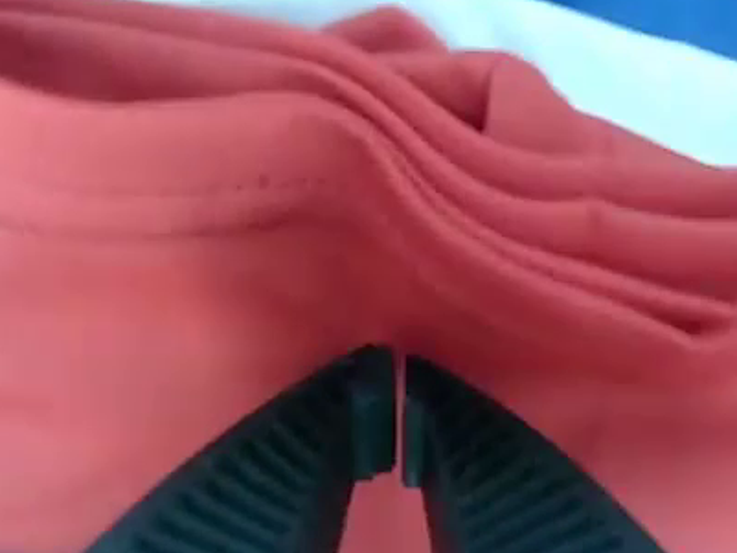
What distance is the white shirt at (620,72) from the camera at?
about 13.7 centimetres
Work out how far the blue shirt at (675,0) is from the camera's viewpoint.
about 14.2 centimetres
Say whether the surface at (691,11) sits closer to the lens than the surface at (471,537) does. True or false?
false
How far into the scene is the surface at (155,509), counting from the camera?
about 9.7 centimetres
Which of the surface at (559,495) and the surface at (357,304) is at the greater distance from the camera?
the surface at (357,304)
